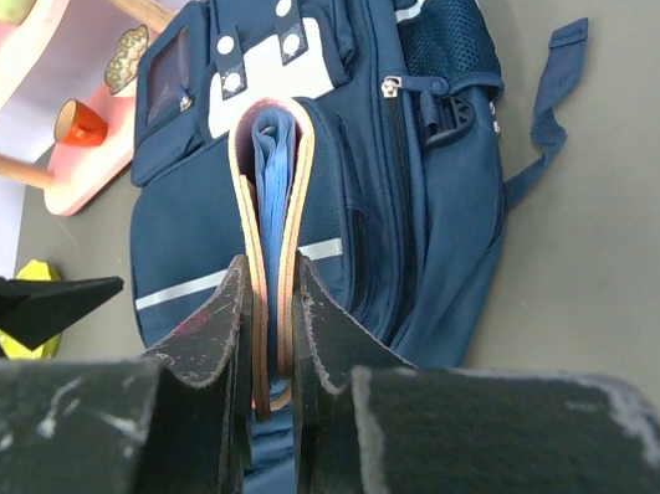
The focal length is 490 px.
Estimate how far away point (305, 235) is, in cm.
28.5
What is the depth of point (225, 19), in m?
0.411
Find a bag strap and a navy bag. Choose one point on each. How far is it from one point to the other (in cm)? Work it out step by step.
Bag strap: at (564, 66), depth ≈ 31.0 cm
Navy bag: at (343, 10), depth ≈ 32.6 cm
Difference across the image ≈ 14.7 cm
Depth difference = 32.6 - 31.0 = 1.6 cm
Distance = sqrt(difference across the image^2 + depth difference^2) = sqrt(14.7^2 + 1.6^2) = 14.8 cm
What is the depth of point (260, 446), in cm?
30.6
